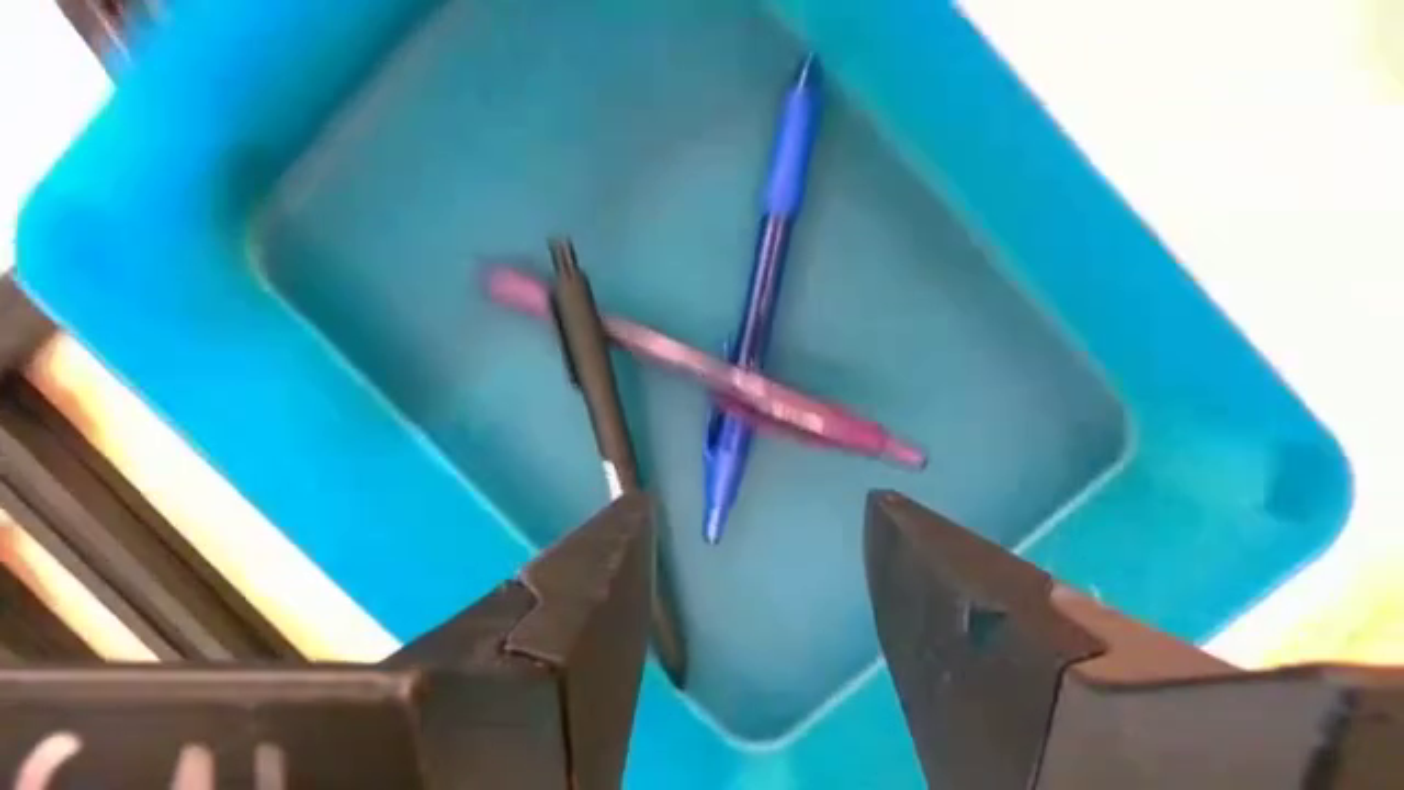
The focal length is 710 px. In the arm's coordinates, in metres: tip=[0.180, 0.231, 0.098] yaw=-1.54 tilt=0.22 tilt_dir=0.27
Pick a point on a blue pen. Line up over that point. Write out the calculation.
Blue pen: at (729, 431)
Where the gripper would land: (761, 421)
Gap right in the picture ≈ -0.009 m
Gap up in the picture ≈ -0.004 m
Picture right, in the arm's axes = (cos(yaw), sin(yaw)) = (cos(-1.54), sin(-1.54)) = (0.031, -1.000)
Picture up, in the arm's axes = (-sin(yaw), cos(yaw)) = (1.000, 0.031)
Move = gap right × picture right + gap up × picture up = -0.009 × (0.031, -1.000) + (-0.004) × (1.000, 0.031) = (-0.004, 0.009) m
Target = tip + move = (0.180, 0.231) + (-0.004, 0.009) = (0.176, 0.240) m
Distance to move = √((-0.004)² + 0.009²) = 0.010 m
Lined up before moving (within 0.02 m)? 0.010 < 0.02, so yes
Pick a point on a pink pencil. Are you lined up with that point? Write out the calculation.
Pink pencil: at (782, 409)
Where the gripper would land: (761, 421)
Gap right in the picture ≈ 0.006 m
Gap up in the picture ≈ 0.004 m
Picture right, in the arm's axes = (cos(yaw), sin(yaw)) = (cos(-1.54), sin(-1.54)) = (0.031, -1.000)
Picture up, in the arm's axes = (-sin(yaw), cos(yaw)) = (1.000, 0.031)
Move = gap right × picture right + gap up × picture up = 0.006 × (0.031, -1.000) + 0.004 × (1.000, 0.031) = (0.004, -0.006) m
Target = tip + move = (0.180, 0.231) + (0.004, -0.006) = (0.184, 0.225) m
Distance to move = √(0.004² + (-0.006)²) = 0.007 m
Lined up (within 0.02 m)? 0.007 < 0.02, so yes
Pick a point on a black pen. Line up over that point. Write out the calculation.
Black pen: at (573, 299)
Where the gripper would land: (761, 421)
Gap right in the picture ≈ -0.054 m
Gap up in the picture ≈ 0.036 m
Picture right, in the arm's axes = (cos(yaw), sin(yaw)) = (cos(-1.54), sin(-1.54)) = (0.031, -1.000)
Picture up, in the arm's axes = (-sin(yaw), cos(yaw)) = (1.000, 0.031)
Move = gap right × picture right + gap up × picture up = -0.054 × (0.031, -1.000) + 0.036 × (1.000, 0.031) = (0.034, 0.055) m
Target = tip + move = (0.180, 0.231) + (0.034, 0.055) = (0.214, 0.286) m
Distance to move = √(0.034² + 0.055²) = 0.065 m
Lined up before moving (within 0.02 m)? 0.065 ≥ 0.02, so no
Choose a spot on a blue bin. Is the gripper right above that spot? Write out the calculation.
Blue bin: at (334, 150)
Where the gripper would land: (761, 421)
Gap right in the picture ≈ -0.127 m
Gap up in the picture ≈ 0.080 m
Picture right, in the arm's axes = (cos(yaw), sin(yaw)) = (cos(-1.54), sin(-1.54)) = (0.031, -1.000)
Picture up, in the arm's axes = (-sin(yaw), cos(yaw)) = (1.000, 0.031)
Move = gap right × picture right + gap up × picture up = -0.127 × (0.031, -1.000) + 0.080 × (1.000, 0.031) = (0.076, 0.129) m
Target = tip + move = (0.180, 0.231) + (0.076, 0.129) = (0.256, 0.360) m
Distance to move = √(0.076² + 0.129²) = 0.150 m
Lined up (within 0.02 m)? 0.150 ≥ 0.02, so no
